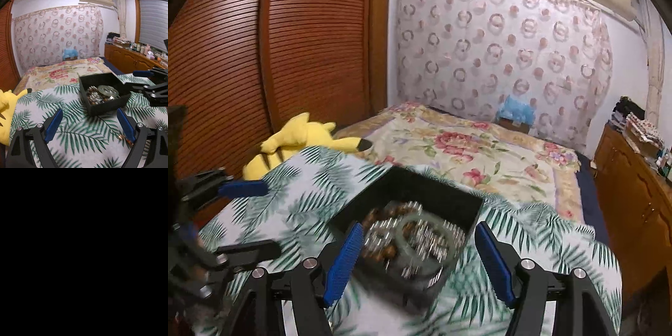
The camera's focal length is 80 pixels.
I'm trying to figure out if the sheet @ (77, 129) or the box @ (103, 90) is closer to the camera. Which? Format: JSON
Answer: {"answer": "sheet"}
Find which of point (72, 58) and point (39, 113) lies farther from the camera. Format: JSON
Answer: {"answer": "point (72, 58)"}
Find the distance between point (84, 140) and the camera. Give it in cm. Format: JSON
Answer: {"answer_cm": 15.3}
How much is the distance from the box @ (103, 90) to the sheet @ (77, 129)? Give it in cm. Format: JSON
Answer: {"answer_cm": 13.4}
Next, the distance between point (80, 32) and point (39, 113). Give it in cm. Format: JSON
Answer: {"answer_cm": 201.3}
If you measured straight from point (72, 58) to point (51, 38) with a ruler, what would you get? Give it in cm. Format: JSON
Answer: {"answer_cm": 74.9}
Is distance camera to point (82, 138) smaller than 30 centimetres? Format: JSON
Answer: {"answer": true}
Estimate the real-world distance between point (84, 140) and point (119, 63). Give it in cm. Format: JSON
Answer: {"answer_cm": 181.5}
